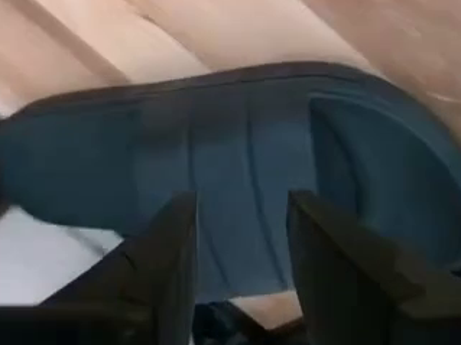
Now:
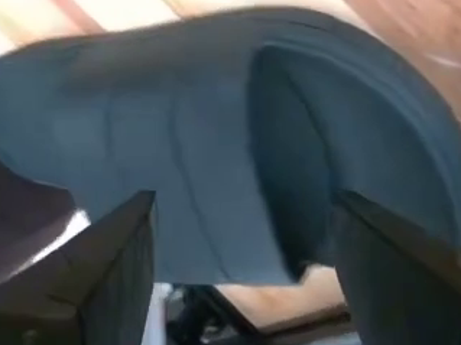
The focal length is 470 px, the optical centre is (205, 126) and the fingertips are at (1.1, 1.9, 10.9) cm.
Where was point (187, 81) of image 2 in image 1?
[257, 131]
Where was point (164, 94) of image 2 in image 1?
[239, 144]
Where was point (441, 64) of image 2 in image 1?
[441, 100]
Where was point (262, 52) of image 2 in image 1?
[310, 102]
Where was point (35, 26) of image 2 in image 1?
[49, 79]
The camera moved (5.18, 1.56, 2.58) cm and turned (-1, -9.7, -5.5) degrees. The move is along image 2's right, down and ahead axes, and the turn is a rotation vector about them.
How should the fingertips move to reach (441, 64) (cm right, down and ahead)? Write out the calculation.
Same point in image 1: (441, 100)
Lens distortion: small
With the camera's turn undone = (441, 100) rotated by (1, 9.7, 5.5) degrees = (553, 118)
Shift in x = 553 - 441 = 112 px
Pixels from centre = 553 - 205 = 348 px
Depth = (focal length × move right - pixels from centre × move ahead) / shift = (470 × 5.18 - 348 × 2.58) / 112 = (2434.6 - 897.84) / 112 = 1536.76 / 112 = 13.7 cm
Right of the camera = (x - centre x) × depth / focal length = (441 - 205) × 13.7 / 470 = 6.9 cm
Down from the camera = (y - centre y) × depth / focal length = (64 - 126) × 13.7 / 470 = -1.8 cm
From the fingertips = (right, down, depth) - fingertips = (6.9, -1.8, 13.7) - (1.1, 1.9, 10.9) = (5.8, -3.7, 2.8) cm
Between the fingers? no
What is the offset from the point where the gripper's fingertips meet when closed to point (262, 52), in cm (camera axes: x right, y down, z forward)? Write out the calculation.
Same point in image 1: (310, 102)
Lens distortion: small
With the camera's turn undone = (310, 102) rotated by (1, 9.7, 5.5) degrees = (400, 107)
Shift in x = 400 - 262 = 138 px
Pixels from centre = 400 - 205 = 195 px
Depth = (focal length × move right - pixels from centre × move ahead) / shift = (470 × 5.18 - 195 × 2.58) / 138 = (2434.6 - 503.1) / 138 = 1931.5 / 138 = 14.0 cm
Right of the camera = (x - centre x) × depth / focal length = (262 - 205) × 14.0 / 470 = 1.7 cm
Down from the camera = (y - centre y) × depth / focal length = (52 - 126) × 14.0 / 470 = -2.2 cm
From the fingertips = (right, down, depth) - fingertips = (1.7, -2.2, 14.0) - (1.1, 1.9, 10.9) = (0.6, -4.1, 3.1) cm
Between the fingers? no
